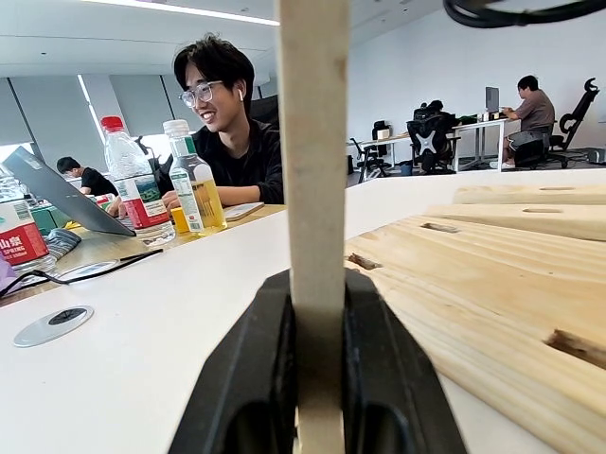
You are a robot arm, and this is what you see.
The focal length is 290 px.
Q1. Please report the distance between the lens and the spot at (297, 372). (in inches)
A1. 2.8in

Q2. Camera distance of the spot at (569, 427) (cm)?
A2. 10.0cm

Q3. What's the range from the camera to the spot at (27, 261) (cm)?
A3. 58.2cm

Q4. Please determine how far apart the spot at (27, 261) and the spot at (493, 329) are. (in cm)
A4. 80.4cm

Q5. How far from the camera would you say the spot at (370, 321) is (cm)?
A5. 6.4cm

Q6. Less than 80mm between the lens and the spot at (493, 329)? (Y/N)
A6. N

